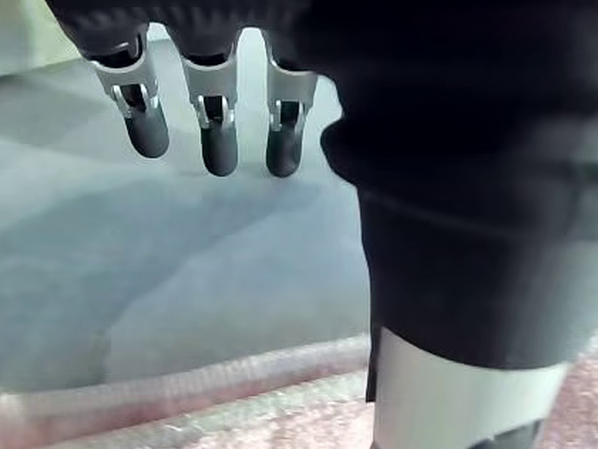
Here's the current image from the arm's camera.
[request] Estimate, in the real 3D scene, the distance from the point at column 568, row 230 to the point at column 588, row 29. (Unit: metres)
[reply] 0.022 metres
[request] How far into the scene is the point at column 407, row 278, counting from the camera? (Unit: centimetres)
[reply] 6.0 centimetres
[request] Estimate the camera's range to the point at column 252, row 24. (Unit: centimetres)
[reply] 6.6 centimetres
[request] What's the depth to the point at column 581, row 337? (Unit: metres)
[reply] 0.060 metres
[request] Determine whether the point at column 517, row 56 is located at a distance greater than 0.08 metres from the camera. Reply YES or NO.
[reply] NO
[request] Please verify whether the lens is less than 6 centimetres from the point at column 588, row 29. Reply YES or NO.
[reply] YES
